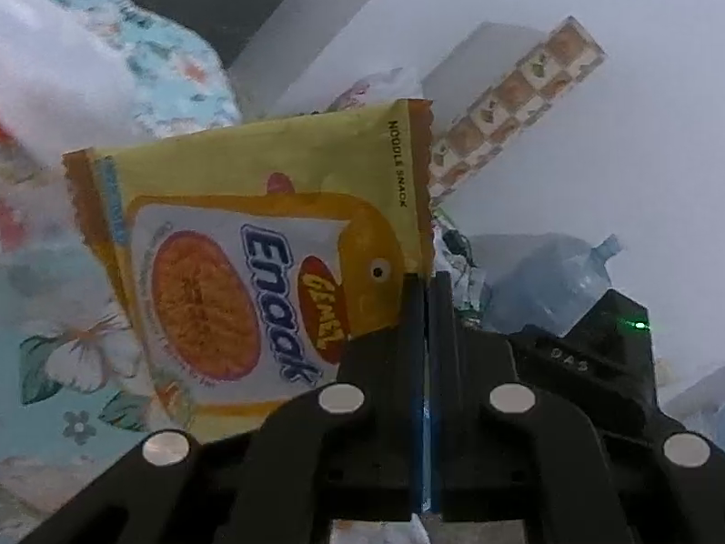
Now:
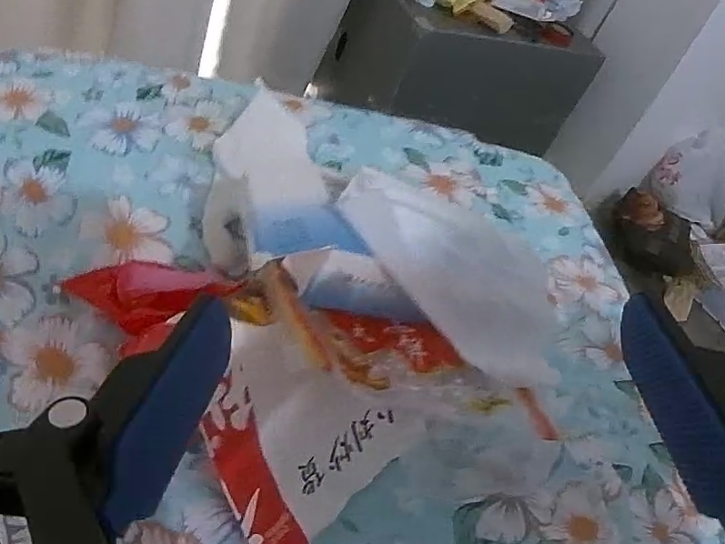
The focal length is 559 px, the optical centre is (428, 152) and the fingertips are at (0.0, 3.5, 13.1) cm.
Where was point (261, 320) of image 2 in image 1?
out of view
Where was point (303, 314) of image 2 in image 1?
out of view
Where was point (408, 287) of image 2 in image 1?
out of view
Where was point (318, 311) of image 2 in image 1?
out of view
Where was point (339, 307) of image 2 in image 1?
out of view
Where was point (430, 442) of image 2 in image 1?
[6, 266]
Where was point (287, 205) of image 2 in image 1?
out of view
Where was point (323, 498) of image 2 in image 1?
out of view
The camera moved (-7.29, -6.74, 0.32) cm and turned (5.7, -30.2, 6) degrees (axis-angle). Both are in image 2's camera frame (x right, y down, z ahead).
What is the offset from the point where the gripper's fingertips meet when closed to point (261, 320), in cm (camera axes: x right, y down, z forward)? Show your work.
In image 1: out of view, so can't triangulate
Depth ≈ 21.1 cm
Right of the camera ≈ -6.7 cm
Down from the camera ≈ 6.8 cm
From the fingertips = (right, down, depth) - fingertips = (-6.7, 6.8, 21.1) - (0.0, 3.5, 13.1) = (-6.7, 3.3, 8.0) cm
Would closing now pinch that exact spot? no
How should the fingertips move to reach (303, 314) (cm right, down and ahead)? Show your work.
In image 1: out of view, so can't triangulate
Depth ≈ 21.3 cm
Right of the camera ≈ -5.0 cm
Down from the camera ≈ 6.5 cm
From the fingertips = (right, down, depth) - fingertips = (-5.0, 6.5, 21.3) - (0.0, 3.5, 13.1) = (-5.0, 3.0, 8.2) cm
Would closing now pinch that exact spot? no
